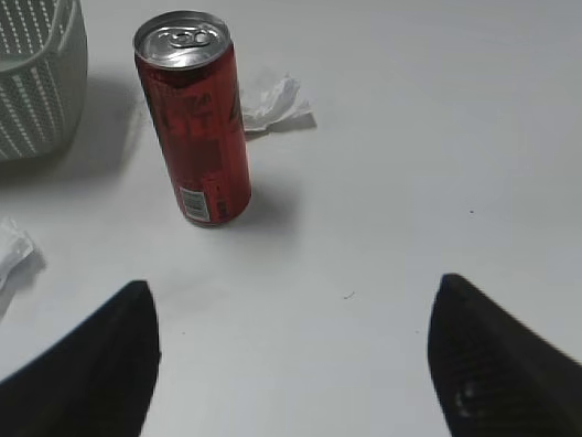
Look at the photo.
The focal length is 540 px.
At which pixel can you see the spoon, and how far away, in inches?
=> I don't see the spoon anywhere in the frame.
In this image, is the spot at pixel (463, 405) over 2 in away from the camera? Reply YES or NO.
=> YES
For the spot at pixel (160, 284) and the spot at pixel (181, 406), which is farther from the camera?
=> the spot at pixel (160, 284)
